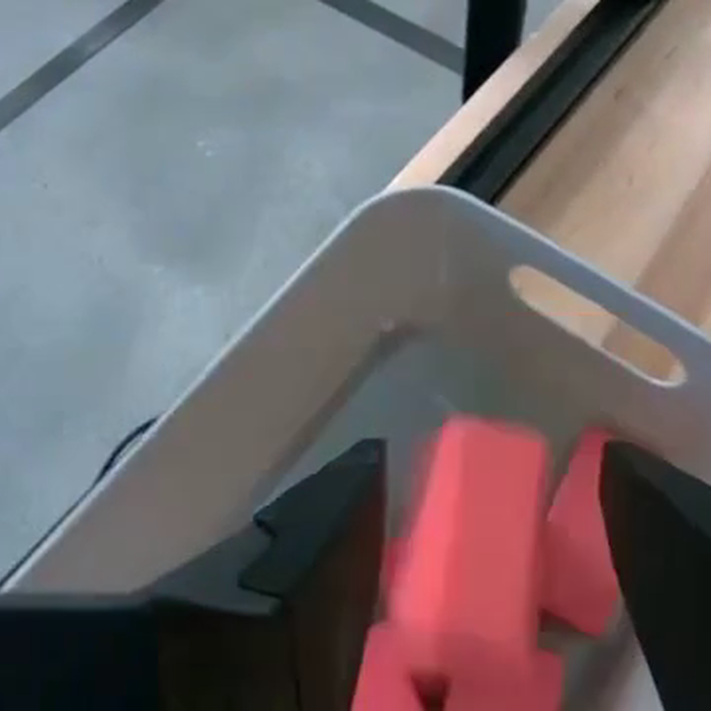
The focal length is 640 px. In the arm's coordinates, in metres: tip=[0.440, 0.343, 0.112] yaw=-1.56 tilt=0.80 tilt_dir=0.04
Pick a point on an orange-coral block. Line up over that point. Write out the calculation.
Orange-coral block: at (473, 524)
Going straight down, the gripper lands at: (491, 550)
Offset right in the image: about -0.006 m
Offset up in the image: about 0.008 m
Image right, in the arm's axes = (cos(yaw), sin(yaw)) = (cos(-1.56), sin(-1.56)) = (0.011, -1.000)
Image up, in the arm's axes = (-sin(yaw), cos(yaw)) = (1.000, 0.011)
Move = offset right * image right + offset up * image up = -0.006 * (0.011, -1.000) + 0.008 * (1.000, 0.011) = (0.008, 0.006) m
Goal = tip + move = (0.440, 0.343) + (0.008, 0.006) = (0.448, 0.349) m
Length of the move = sqrt(0.008^2 + 0.006^2) = 0.010 m
Lined up already (within 0.02 m)? 0.010 < 0.02, so yes
